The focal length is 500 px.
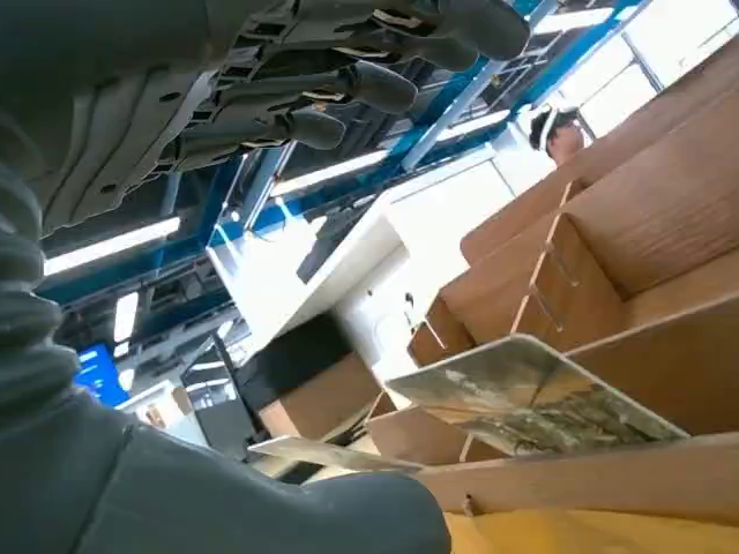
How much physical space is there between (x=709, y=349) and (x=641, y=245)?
114mm

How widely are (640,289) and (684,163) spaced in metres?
0.06

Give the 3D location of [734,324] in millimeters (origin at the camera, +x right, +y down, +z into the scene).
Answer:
(77, 10, 98)

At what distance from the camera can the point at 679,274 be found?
199 millimetres

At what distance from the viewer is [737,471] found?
8.1cm

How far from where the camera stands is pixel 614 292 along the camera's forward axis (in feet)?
0.72

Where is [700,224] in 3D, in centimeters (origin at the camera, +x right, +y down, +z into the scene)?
(13.1, -2.1, 18.6)

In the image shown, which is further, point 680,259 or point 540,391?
point 680,259

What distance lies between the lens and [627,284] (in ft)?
0.71

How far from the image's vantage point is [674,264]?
0.20 metres

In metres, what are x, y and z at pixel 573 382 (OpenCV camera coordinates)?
(0.038, 0.020, 0.090)

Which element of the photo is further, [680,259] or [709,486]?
[680,259]

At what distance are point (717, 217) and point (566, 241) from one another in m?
0.06

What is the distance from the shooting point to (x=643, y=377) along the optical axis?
11.8cm

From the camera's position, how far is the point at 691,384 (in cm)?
11.1

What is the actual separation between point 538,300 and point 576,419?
0.312ft

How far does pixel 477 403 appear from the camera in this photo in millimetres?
114

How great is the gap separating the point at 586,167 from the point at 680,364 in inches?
5.47

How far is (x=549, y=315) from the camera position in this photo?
0.630 feet

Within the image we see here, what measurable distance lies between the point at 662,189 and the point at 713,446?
0.14m
